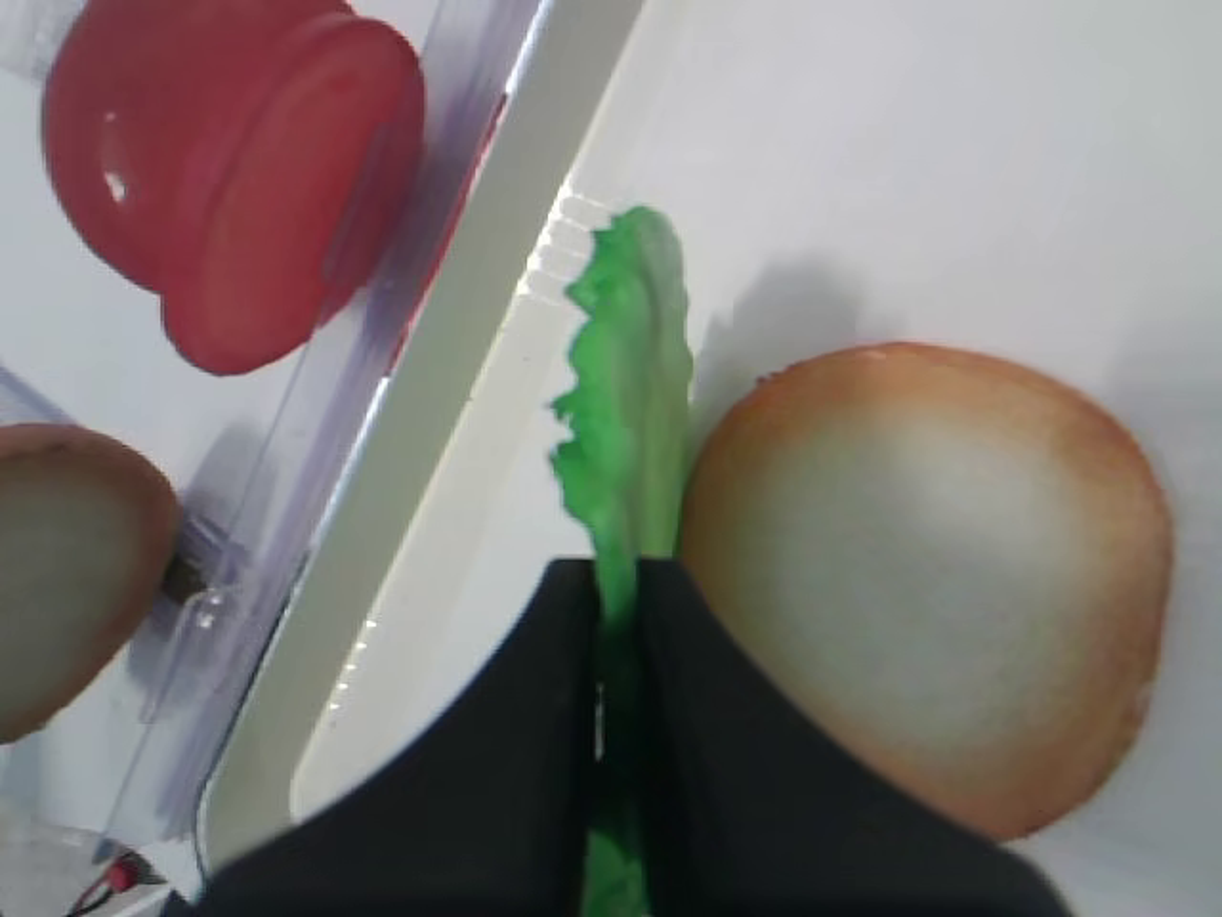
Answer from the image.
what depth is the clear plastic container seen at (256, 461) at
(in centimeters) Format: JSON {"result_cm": 26.7}
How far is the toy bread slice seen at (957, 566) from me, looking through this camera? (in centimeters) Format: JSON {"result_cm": 17.7}
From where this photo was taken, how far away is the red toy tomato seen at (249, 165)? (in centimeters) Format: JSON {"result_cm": 17.4}
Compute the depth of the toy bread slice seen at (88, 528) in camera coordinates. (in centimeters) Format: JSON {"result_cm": 23.9}
